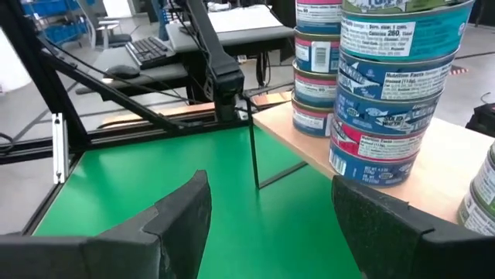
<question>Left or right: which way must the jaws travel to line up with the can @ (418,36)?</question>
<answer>right</answer>
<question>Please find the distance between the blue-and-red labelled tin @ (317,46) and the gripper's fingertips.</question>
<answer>206 mm</answer>
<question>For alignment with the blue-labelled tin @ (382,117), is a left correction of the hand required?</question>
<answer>no</answer>
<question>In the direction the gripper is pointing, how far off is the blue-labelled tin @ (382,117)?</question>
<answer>100 mm</answer>
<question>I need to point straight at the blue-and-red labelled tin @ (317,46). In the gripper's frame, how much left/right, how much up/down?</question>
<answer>right by 61 mm, up by 56 mm</answer>
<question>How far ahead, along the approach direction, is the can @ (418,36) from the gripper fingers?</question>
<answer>79 mm</answer>
